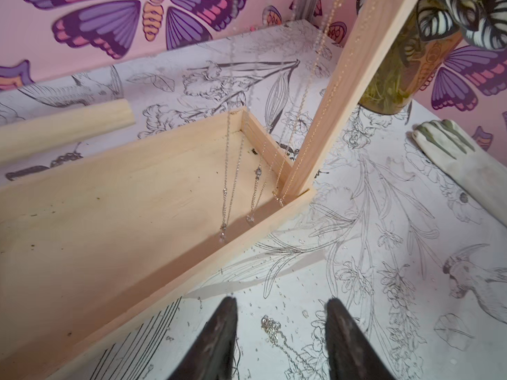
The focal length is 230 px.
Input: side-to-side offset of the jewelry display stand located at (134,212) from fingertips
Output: For the jewelry display stand located at (134,212): 153 millimetres left.
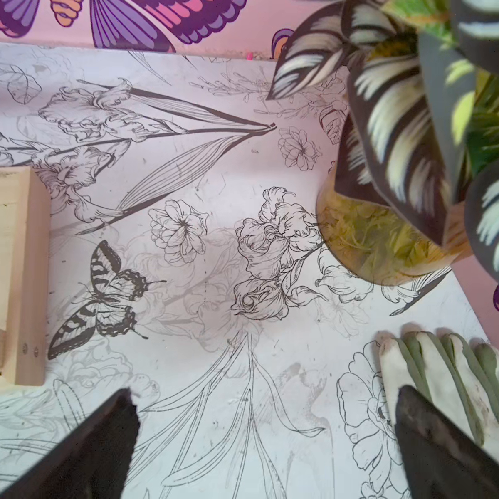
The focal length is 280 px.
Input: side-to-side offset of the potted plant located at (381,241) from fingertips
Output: For the potted plant located at (381,241): 108 millimetres right.
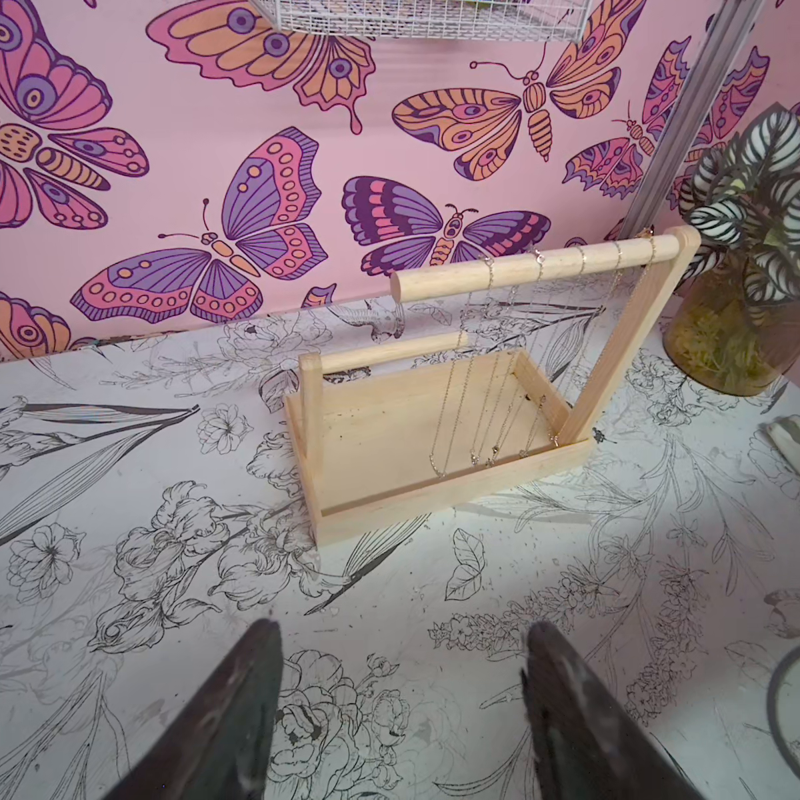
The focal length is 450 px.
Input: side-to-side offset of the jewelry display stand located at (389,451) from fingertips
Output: For the jewelry display stand located at (389,451): 19 millimetres left.
